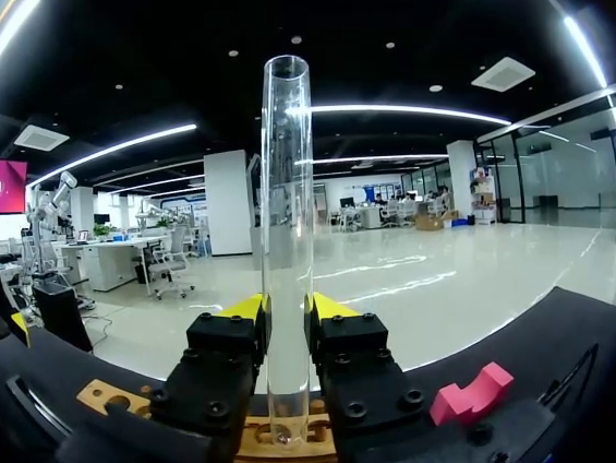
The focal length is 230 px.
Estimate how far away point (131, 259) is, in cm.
308.2
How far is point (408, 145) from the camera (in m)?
5.122
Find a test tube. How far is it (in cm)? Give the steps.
Pixel: (288, 149)
Edges: (263, 252), (312, 252)
Size in pixels = 312 - 263 = 49 px
Real size ≈ 2.0 cm
Distance from the camera = focal length * real size / size in pixels = 230 * 2.0 / 49 = 9.4 cm
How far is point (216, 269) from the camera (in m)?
3.858
